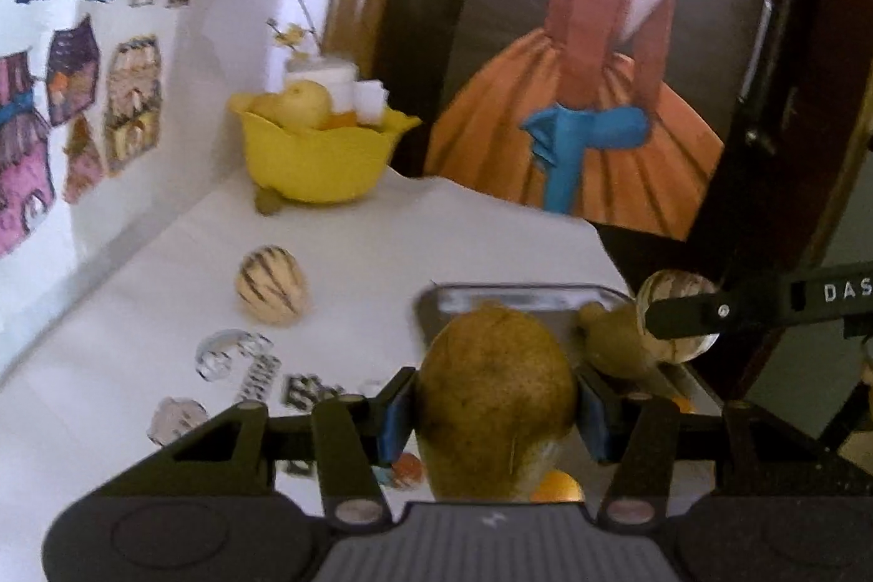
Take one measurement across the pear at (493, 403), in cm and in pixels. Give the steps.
Real size ≈ 4.4 cm
Endpoints: (416, 403), (575, 403)
Size in the image = 575 - 416 = 159 px
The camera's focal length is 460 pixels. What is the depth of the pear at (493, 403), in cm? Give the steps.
Distance from the camera = focal length · real size / size in the image = 460 · 4.4 / 159 = 12.7 cm
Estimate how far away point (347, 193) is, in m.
0.485
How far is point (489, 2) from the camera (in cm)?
72.4
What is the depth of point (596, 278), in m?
0.503
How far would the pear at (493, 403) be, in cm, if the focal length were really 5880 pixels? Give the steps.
Distance from the camera = focal length · real size / size in the image = 5880 · 4.4 / 159 = 162.7 cm
